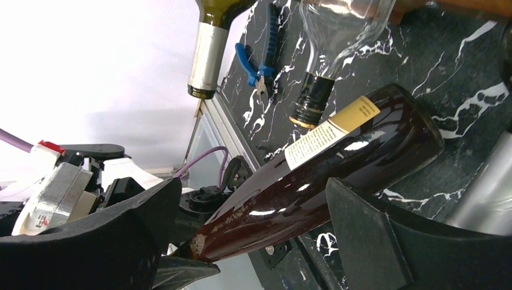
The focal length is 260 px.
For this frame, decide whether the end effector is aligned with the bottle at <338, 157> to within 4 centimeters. no
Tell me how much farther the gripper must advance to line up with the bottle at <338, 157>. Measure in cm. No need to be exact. approximately 4 centimeters
